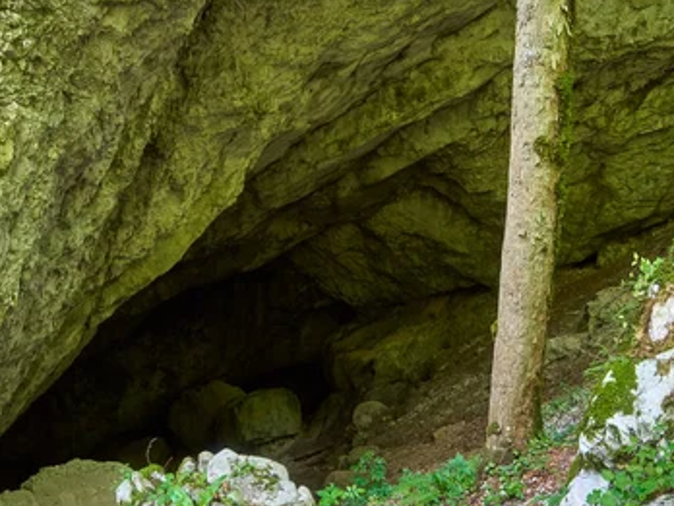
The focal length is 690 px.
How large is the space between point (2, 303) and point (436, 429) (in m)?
5.60

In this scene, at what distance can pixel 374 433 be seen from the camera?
1054 cm

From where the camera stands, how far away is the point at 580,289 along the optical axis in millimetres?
12226

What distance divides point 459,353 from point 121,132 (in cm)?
764

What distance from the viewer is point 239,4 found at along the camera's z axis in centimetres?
756

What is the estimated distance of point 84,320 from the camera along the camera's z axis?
8.39m

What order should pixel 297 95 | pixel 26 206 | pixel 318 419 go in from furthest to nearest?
pixel 318 419, pixel 297 95, pixel 26 206

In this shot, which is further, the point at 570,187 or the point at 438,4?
the point at 570,187

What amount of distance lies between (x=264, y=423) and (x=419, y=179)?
5356 mm

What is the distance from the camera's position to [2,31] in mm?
5334

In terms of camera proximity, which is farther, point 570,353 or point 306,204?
point 306,204

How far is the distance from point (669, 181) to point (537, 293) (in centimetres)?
866

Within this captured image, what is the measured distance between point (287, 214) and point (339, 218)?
3.46ft

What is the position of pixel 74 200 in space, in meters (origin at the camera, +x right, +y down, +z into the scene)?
(-2.62, -0.52, 6.81)

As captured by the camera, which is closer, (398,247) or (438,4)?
(438,4)

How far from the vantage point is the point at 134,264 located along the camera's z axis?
8.53 metres

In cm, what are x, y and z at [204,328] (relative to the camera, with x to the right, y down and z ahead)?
(-322, 184, 1650)

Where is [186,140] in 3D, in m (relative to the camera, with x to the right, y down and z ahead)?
(-1.74, -1.29, 7.99)

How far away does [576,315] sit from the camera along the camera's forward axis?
35.6 ft

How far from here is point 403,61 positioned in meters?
9.74

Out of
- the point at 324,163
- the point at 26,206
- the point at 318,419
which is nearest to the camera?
the point at 26,206

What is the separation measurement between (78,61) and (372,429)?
710 centimetres

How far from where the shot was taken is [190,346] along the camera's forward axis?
1645 cm
